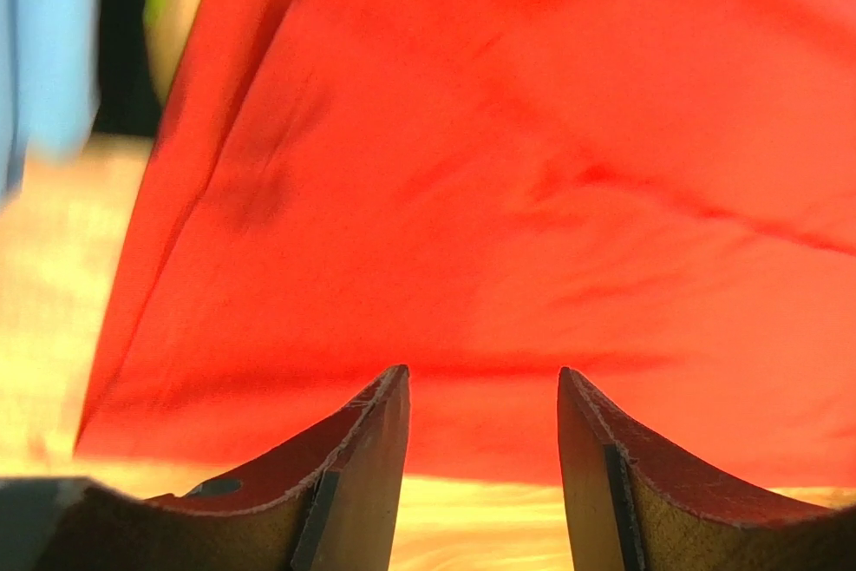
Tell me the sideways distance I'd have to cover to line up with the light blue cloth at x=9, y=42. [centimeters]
left 10.6 cm
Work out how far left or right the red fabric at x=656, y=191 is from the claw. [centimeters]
right 10.1 cm
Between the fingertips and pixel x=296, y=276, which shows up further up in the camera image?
pixel x=296, y=276
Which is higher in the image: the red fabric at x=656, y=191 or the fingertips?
the red fabric at x=656, y=191
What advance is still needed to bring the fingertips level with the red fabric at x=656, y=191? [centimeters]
approx. 19.0 cm
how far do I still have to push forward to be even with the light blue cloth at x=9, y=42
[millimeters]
approx. 44 mm
